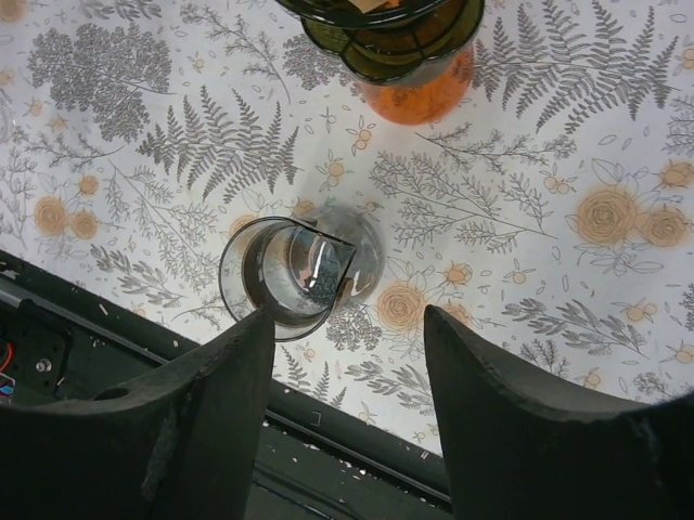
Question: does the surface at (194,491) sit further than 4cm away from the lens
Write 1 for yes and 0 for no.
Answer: 1

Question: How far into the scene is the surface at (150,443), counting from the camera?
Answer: ~6.0cm

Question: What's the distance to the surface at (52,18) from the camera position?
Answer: ~39.7cm

